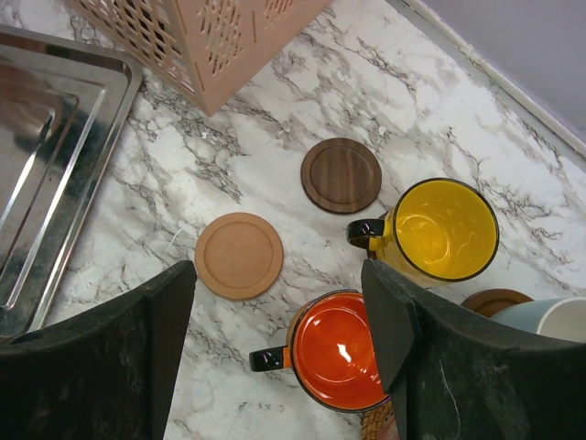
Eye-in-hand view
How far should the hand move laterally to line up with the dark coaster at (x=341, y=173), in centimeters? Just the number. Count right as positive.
6.1
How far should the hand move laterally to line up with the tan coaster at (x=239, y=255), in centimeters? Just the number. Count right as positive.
-4.8
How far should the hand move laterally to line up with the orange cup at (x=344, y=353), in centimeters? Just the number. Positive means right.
5.5
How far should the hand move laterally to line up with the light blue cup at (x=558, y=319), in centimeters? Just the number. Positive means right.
21.5
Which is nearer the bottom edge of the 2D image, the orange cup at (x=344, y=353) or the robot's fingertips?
the orange cup at (x=344, y=353)
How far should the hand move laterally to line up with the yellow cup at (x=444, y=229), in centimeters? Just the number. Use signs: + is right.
16.1
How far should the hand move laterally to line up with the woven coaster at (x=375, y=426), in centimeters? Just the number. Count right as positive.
8.2
